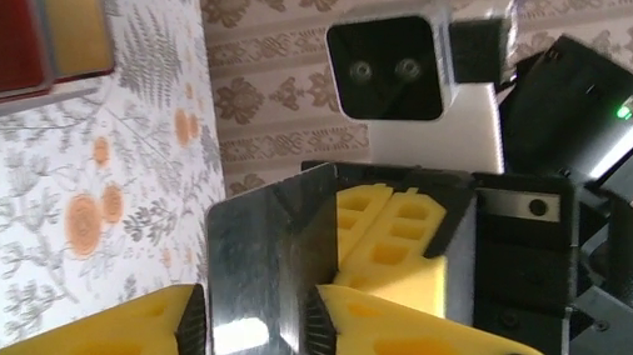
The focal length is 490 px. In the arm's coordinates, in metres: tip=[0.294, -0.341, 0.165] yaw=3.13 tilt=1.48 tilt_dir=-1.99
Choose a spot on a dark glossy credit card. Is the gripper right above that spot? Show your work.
Dark glossy credit card: at (263, 329)
Where the gripper would land: (232, 308)
Gap right in the picture ~ 0.015 m
Gap up in the picture ~ 0.000 m
Picture right, in the arm's axes = (cos(yaw), sin(yaw)) = (cos(3.13), sin(3.13)) = (-1.000, 0.012)
Picture up, in the arm's axes = (-sin(yaw), cos(yaw)) = (-0.012, -1.000)
Move = gap right * picture right + gap up * picture up = 0.015 * (-1.000, 0.012) + 0.000 * (-0.012, -1.000) = (-0.015, 0.000) m
Goal = tip + move = (0.294, -0.341) + (-0.015, 0.000) = (0.279, -0.341) m
Length of the move = sqrt((-0.015)**2 + 0.000**2) = 0.015 m
Lined up (within 0.02 m)? 0.015 < 0.02, so yes
